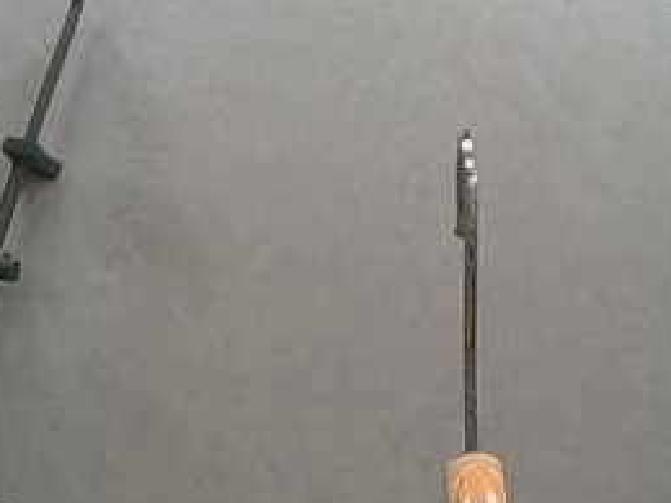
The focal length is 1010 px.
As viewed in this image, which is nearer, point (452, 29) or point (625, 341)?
point (625, 341)

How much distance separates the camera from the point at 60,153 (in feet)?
5.701

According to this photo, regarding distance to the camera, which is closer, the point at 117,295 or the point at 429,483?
the point at 429,483

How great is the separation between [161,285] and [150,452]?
268 millimetres

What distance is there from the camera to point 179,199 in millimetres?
1687

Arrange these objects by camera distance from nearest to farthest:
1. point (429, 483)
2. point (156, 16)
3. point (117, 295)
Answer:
point (429, 483)
point (117, 295)
point (156, 16)

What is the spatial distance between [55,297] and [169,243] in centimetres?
19.8

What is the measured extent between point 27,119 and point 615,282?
1.015 meters

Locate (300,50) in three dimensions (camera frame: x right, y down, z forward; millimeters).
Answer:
(-56, -340, 1760)

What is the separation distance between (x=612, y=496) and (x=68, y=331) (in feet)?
2.888

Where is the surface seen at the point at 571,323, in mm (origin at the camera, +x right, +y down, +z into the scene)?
(368, 112, 1546)

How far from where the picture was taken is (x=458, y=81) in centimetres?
171.1

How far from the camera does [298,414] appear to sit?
1542 millimetres

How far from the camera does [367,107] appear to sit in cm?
171.0

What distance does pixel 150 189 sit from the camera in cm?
169.8

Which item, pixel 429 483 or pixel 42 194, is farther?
pixel 42 194

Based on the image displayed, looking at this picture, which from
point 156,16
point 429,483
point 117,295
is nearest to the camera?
point 429,483

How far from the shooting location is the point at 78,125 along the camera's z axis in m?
1.753

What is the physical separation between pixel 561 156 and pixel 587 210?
103 millimetres

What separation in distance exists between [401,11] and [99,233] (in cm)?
63.2

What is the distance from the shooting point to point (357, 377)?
1.552 metres

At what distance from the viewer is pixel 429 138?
1.680 meters

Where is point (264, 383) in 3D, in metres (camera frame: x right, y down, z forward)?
(-0.108, 0.204, 1.564)
